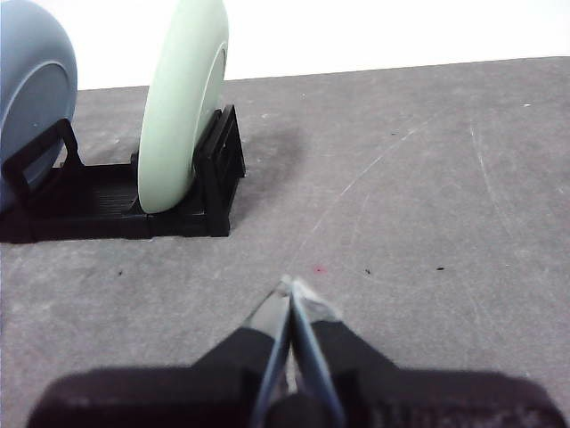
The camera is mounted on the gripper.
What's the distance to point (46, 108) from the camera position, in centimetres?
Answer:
37.1cm
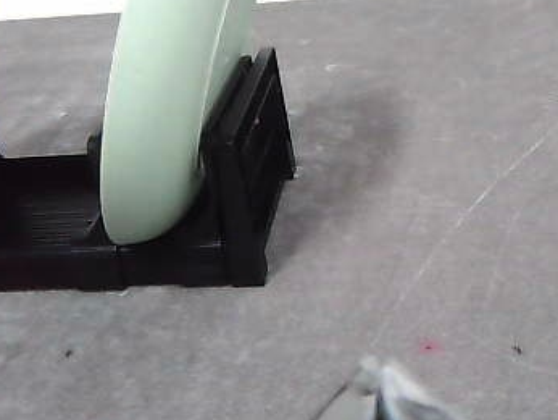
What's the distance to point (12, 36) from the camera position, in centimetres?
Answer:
76.3cm
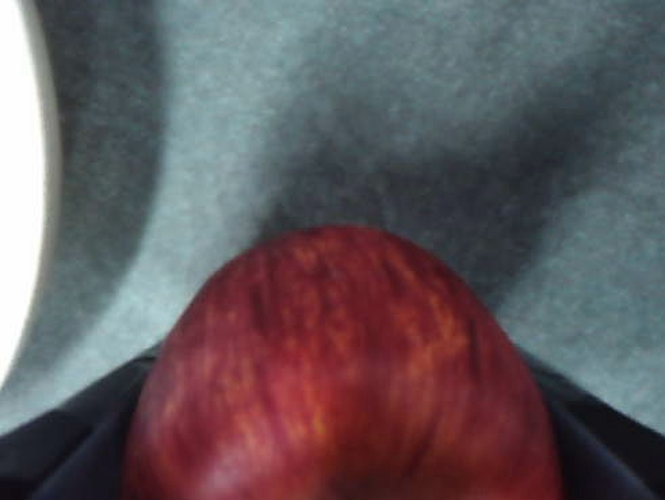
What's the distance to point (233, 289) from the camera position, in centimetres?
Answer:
9.1cm
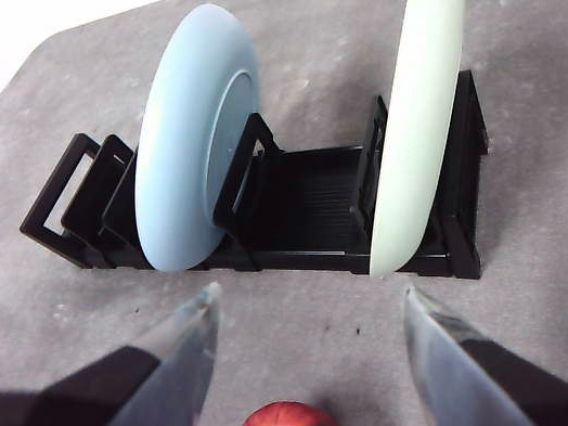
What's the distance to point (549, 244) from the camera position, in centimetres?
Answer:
31.0cm
